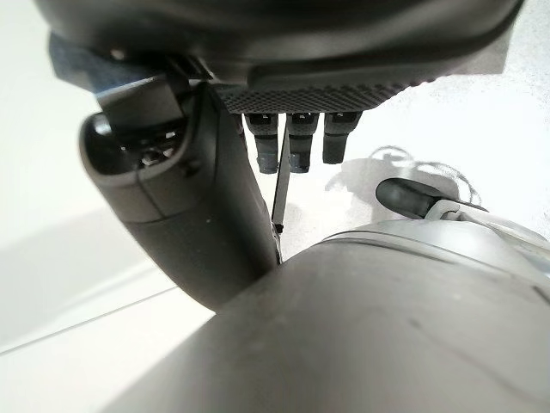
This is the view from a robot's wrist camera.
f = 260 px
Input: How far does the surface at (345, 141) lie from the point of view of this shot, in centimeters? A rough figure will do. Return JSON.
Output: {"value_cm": 15}
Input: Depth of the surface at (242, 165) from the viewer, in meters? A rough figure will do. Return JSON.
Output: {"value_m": 0.06}
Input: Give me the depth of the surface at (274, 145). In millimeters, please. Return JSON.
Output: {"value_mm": 156}
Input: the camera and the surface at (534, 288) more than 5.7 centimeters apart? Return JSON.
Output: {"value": true}
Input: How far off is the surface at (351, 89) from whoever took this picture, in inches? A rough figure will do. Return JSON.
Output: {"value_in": 3}
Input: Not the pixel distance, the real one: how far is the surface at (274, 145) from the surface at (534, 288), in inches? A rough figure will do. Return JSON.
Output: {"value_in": 5}
